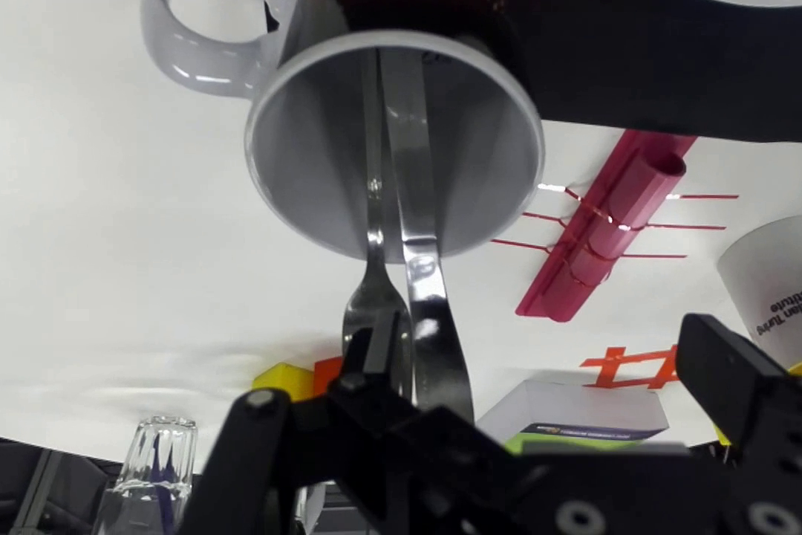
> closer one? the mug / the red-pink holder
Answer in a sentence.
The mug is nearer.
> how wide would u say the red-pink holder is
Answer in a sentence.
That'd be about 3.9 cm.
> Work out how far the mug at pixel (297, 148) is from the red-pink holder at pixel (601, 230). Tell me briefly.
Around 20.9 cm.
